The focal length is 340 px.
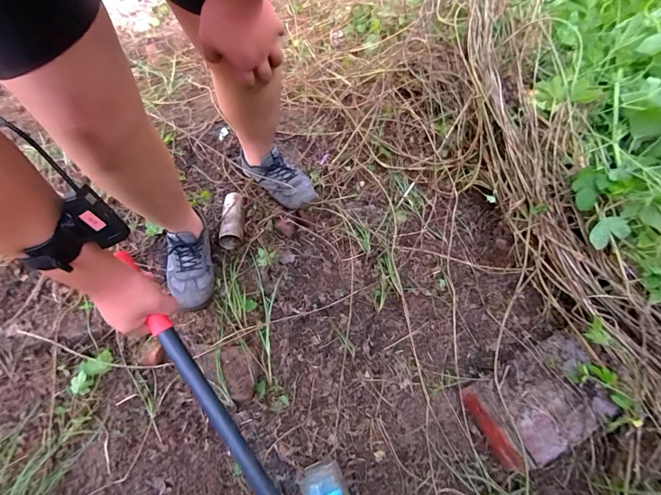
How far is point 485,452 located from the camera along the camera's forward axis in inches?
25.92

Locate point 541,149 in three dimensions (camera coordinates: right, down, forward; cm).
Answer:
(42.2, -19.7, 69.0)

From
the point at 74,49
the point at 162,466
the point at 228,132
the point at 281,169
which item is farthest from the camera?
the point at 228,132

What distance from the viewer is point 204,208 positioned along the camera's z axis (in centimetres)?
91.5

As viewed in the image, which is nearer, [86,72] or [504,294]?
[86,72]

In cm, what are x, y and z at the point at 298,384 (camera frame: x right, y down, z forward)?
(-6.9, 29.4, 73.7)

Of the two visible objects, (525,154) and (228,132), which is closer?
(525,154)

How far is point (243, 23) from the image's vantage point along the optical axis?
436mm

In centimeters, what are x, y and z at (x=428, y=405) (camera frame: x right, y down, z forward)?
(20.1, 32.4, 70.6)

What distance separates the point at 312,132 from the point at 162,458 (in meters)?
0.878

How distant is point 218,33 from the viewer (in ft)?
1.477

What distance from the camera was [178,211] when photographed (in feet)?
2.255

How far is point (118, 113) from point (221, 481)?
651mm

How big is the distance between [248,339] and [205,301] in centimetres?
13.9

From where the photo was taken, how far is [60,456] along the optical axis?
2.138ft

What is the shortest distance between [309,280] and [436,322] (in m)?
0.311

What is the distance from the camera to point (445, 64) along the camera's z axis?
0.878 m

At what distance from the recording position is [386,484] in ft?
2.157

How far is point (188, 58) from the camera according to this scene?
4.604 ft

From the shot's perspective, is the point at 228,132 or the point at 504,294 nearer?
the point at 504,294

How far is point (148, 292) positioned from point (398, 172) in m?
0.715

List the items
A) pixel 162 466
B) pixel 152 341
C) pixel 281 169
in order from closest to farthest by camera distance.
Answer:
pixel 162 466 → pixel 152 341 → pixel 281 169

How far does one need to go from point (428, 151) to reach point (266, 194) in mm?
456
